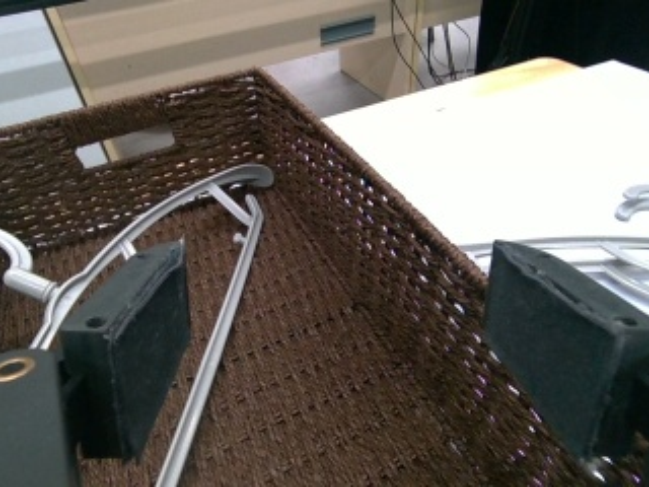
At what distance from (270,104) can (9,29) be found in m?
1.117

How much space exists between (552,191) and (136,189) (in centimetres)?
38.0

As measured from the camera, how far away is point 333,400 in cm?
26.7

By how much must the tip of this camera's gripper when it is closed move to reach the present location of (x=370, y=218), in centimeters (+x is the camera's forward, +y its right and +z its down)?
(14.8, 2.5, -2.2)

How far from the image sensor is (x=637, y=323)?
7.0 cm

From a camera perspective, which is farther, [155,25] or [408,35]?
[408,35]

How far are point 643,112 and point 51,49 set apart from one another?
1.302 metres

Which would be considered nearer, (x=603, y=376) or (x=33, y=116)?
(x=603, y=376)

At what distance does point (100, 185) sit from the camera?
366 mm

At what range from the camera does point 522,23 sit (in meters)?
1.376

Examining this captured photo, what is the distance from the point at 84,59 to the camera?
120.3 centimetres

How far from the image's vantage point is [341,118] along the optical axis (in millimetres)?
587

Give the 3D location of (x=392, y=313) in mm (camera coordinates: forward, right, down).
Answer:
(273, 41, 43)

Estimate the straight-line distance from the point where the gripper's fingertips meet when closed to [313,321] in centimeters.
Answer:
20.2

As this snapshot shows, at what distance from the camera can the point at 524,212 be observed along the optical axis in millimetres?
399

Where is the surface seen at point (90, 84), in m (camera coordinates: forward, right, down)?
(1.249, -0.695, -0.472)

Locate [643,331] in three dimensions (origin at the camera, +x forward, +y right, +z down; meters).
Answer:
(0.069, 0.048, 0.013)

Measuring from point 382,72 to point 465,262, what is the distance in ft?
5.921

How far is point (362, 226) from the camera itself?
10.78 inches

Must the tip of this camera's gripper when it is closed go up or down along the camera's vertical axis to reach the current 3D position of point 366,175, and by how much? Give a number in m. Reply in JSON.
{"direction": "up", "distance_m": 0.045}

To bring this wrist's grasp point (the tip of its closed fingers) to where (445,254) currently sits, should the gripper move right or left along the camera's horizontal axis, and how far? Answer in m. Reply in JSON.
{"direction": "right", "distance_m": 0.052}

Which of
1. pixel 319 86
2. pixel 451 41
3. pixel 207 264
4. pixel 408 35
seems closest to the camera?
pixel 207 264

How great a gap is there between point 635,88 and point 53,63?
4.260 ft

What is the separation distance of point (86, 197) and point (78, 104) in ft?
3.502

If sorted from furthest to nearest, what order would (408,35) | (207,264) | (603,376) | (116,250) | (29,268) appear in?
(408,35), (207,264), (116,250), (29,268), (603,376)

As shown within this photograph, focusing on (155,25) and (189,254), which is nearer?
(189,254)

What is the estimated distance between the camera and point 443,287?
8.31 inches
